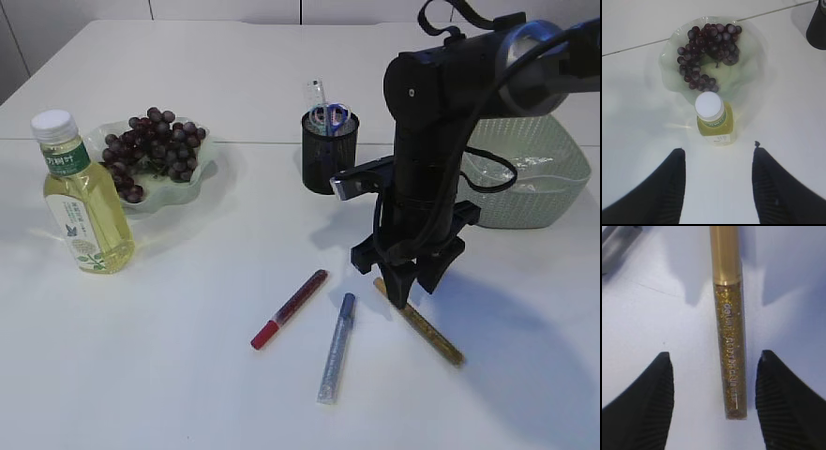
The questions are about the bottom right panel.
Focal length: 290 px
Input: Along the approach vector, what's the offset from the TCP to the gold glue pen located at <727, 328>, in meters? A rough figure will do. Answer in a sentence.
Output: The forward offset of the gold glue pen located at <727, 328> from the gripper's fingertips along the gripper's axis is 0.03 meters.
